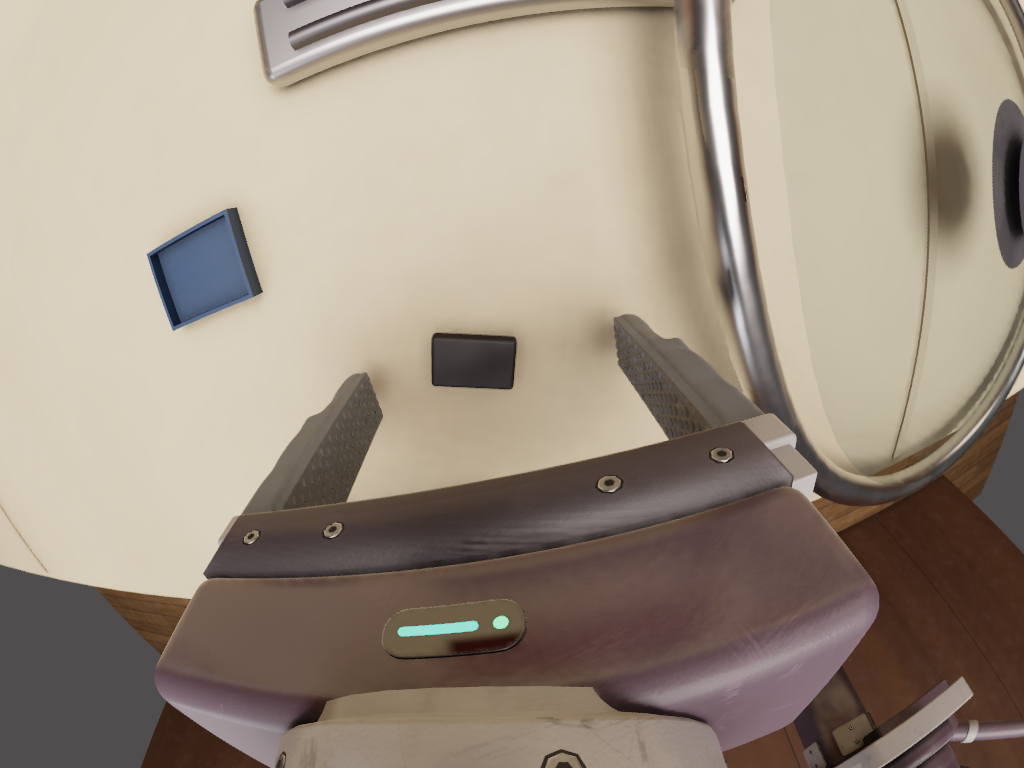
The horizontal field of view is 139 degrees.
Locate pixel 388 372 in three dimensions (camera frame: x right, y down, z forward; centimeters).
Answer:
(-6.2, -0.6, 20.6)

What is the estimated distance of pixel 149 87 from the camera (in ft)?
0.418

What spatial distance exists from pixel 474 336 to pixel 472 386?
2.5 centimetres

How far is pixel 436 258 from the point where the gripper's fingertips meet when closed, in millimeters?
56

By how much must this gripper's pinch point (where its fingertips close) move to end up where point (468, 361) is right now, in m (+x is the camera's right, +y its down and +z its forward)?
(-0.012, -0.004, 0.012)

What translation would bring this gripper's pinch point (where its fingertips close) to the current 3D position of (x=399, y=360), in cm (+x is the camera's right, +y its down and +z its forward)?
(-4.7, -0.5, 1.8)

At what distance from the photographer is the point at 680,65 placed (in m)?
0.111

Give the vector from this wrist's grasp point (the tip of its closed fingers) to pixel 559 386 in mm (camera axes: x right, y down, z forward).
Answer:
(33, 8, 28)

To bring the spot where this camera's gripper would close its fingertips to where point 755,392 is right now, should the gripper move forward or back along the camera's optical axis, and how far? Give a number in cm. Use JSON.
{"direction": "back", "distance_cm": 2.1}

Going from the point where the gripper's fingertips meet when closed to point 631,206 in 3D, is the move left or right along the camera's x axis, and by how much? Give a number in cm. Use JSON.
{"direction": "right", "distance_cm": 6.3}

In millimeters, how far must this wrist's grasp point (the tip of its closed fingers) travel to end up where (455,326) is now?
30

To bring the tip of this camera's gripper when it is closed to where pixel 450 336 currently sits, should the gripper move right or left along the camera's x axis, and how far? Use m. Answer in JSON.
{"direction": "left", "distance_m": 0.020}

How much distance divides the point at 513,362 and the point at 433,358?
0.038 metres

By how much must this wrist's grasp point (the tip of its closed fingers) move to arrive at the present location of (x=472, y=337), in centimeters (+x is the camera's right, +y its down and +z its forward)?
(-1.0, -1.5, 0.8)

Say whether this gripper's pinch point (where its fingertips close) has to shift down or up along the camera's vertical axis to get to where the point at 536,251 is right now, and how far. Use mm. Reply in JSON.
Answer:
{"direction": "up", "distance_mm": 53}

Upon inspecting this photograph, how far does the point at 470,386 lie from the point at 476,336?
0.025m

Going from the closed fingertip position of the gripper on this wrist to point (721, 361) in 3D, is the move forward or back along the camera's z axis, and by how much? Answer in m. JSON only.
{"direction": "forward", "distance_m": 0.026}

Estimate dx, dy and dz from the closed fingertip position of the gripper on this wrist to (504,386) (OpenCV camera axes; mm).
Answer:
(5, 8, 18)

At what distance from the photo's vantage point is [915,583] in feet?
3.420

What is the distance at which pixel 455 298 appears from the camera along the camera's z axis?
192 millimetres
